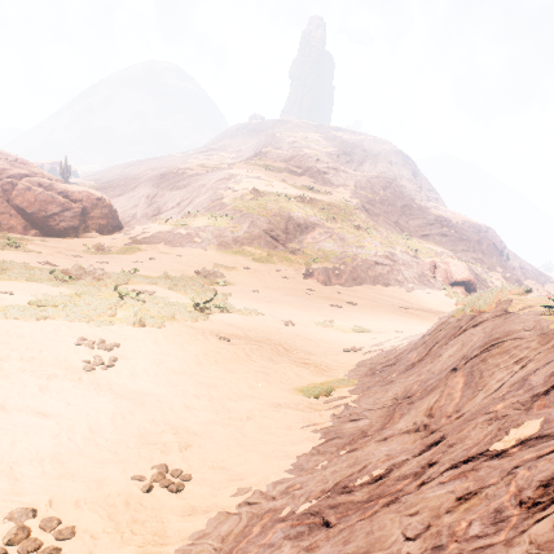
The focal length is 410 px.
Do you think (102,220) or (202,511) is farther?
(102,220)

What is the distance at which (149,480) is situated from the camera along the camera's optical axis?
411cm

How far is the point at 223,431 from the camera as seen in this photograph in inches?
207

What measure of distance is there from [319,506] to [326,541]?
54 centimetres

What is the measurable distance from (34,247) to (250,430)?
19.3 m

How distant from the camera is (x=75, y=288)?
13.1 metres

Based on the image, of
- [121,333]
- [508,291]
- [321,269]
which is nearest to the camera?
[508,291]

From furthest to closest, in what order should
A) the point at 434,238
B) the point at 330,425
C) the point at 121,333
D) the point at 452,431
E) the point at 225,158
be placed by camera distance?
the point at 225,158
the point at 434,238
the point at 121,333
the point at 330,425
the point at 452,431

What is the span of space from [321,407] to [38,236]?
82.9ft

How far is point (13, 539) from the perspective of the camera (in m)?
3.25

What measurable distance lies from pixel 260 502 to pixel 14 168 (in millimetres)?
29217

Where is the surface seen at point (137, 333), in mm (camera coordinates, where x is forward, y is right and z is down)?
(9574, -3126, 1291)

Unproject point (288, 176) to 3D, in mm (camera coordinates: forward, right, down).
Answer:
(51896, 1520, -12356)

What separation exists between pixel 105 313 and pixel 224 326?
3030mm

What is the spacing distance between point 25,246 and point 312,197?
1079 inches

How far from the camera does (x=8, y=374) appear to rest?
20.9 feet

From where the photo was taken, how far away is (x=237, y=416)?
5809 millimetres

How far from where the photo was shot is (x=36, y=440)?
475 cm

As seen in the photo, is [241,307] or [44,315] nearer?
[44,315]

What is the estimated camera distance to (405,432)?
3.86 m

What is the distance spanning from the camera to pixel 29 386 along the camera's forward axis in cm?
605

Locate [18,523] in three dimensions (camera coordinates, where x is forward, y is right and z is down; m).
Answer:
(3.35, -2.04, 1.97)

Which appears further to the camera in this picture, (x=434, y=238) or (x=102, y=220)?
(x=434, y=238)
